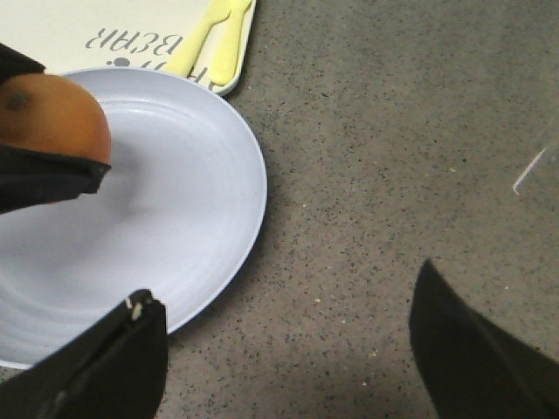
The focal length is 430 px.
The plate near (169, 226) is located 195 millimetres from the end effector's fingertips.
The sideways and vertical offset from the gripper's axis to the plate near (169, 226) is 78 millimetres left and 50 millimetres down.
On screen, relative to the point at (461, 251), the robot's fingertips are lower.
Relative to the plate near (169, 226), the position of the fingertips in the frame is lower.
